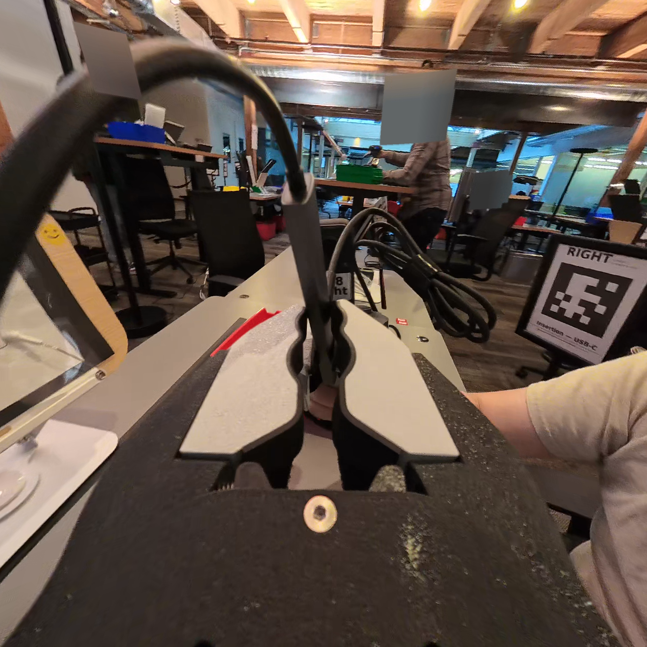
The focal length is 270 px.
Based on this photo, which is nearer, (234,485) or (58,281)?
(234,485)

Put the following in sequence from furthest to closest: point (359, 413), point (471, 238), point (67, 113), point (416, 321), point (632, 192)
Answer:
1. point (632, 192)
2. point (471, 238)
3. point (416, 321)
4. point (359, 413)
5. point (67, 113)

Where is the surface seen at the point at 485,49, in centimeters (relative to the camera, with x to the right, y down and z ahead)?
(254.3, -430.1, 425.4)

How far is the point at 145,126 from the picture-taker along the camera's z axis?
6.079 feet

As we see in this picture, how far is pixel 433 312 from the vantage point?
0.210m

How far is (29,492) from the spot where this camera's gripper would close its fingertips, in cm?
46.6

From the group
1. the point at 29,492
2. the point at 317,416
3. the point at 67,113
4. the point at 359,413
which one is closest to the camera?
the point at 67,113

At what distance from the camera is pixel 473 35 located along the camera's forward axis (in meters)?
4.223

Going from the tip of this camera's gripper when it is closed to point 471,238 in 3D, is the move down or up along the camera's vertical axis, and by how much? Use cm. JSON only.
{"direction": "up", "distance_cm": 68.9}

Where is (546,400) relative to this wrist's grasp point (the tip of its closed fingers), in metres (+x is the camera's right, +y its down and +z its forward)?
(0.285, 0.107, 0.201)

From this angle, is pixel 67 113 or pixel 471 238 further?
pixel 471 238

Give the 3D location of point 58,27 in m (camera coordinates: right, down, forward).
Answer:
(-1.221, -1.360, 1.249)

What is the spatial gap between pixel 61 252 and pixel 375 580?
0.470m

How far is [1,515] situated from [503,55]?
6603 millimetres

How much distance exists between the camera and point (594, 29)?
3.973 metres

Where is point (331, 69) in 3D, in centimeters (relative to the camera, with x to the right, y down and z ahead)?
(14.0, -448.0, 478.3)

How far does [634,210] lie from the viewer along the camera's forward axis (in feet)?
7.168

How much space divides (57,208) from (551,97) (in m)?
8.161

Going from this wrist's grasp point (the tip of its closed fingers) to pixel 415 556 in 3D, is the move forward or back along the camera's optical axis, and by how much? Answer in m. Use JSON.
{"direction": "back", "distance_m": 0.100}

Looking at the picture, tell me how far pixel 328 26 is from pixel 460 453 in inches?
275.43

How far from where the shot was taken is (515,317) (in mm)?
2787

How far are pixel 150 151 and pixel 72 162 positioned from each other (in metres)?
2.601

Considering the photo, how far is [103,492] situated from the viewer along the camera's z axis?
0.181ft

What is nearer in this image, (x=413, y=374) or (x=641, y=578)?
(x=413, y=374)

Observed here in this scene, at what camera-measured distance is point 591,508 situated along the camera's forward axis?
50.0cm

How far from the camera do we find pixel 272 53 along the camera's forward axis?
485.4 centimetres

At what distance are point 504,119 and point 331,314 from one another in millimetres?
6826
